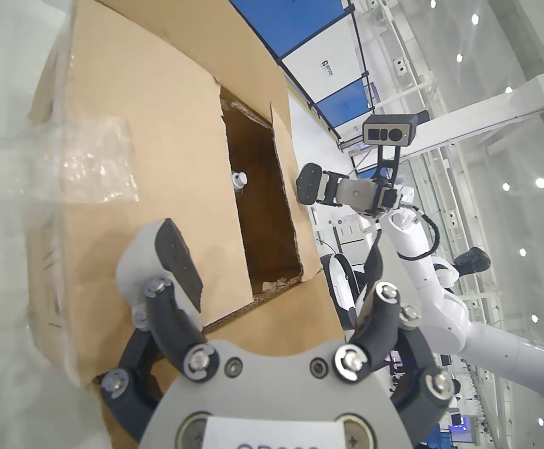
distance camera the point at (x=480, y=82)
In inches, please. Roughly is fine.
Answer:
Roughly 215 inches.
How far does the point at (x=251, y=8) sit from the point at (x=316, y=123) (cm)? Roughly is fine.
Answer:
Roughly 256 centimeters.
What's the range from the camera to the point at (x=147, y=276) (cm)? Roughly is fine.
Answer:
Roughly 8 centimeters.
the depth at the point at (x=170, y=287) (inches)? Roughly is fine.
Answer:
Roughly 3 inches.
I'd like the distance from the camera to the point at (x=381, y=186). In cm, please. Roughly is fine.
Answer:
Roughly 28 centimeters.
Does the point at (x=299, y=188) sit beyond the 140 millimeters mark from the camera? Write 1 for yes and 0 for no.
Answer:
1
